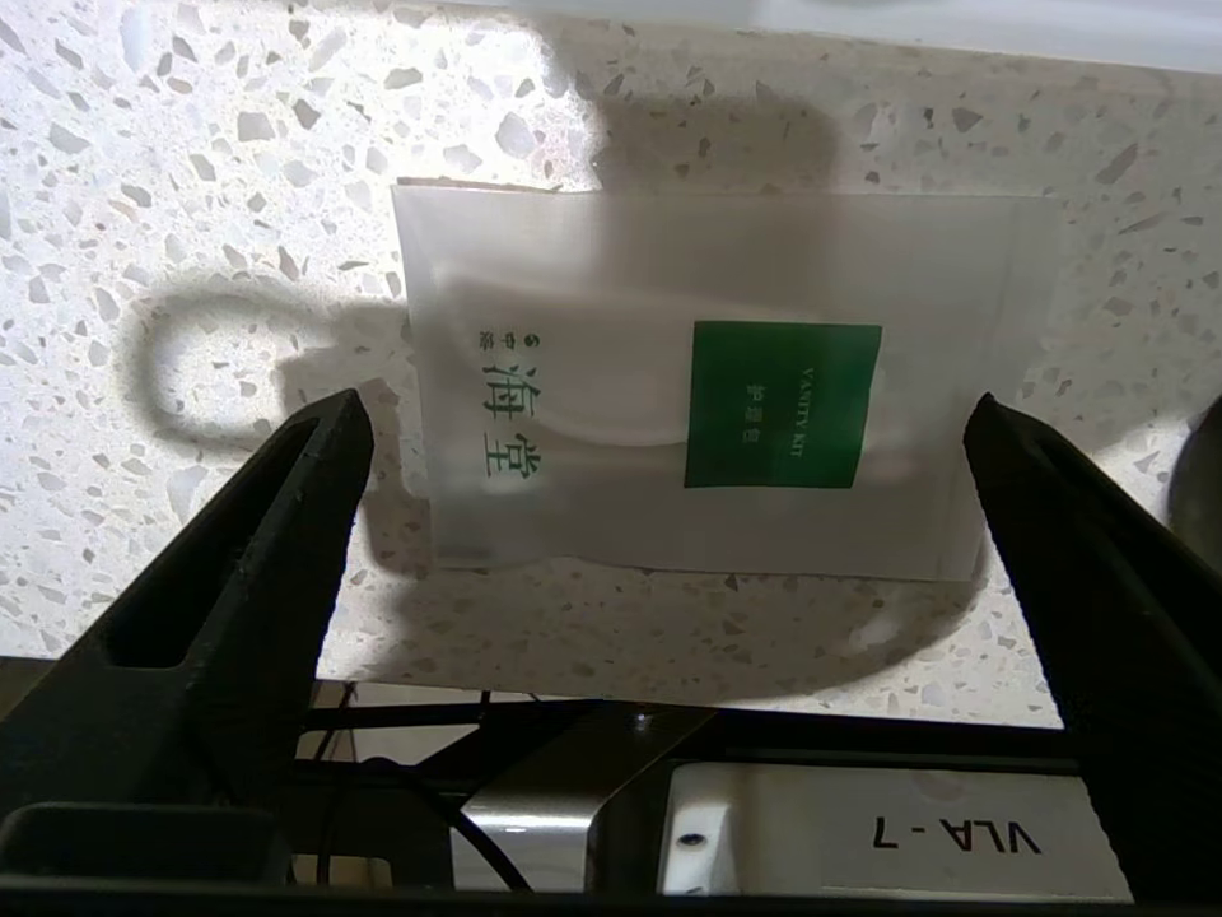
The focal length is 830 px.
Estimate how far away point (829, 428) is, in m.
0.137
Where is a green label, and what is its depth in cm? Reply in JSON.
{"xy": [782, 371], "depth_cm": 13.2}
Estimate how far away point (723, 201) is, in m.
0.122
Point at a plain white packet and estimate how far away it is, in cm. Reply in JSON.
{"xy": [567, 284], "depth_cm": 12.5}
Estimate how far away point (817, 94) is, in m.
0.116
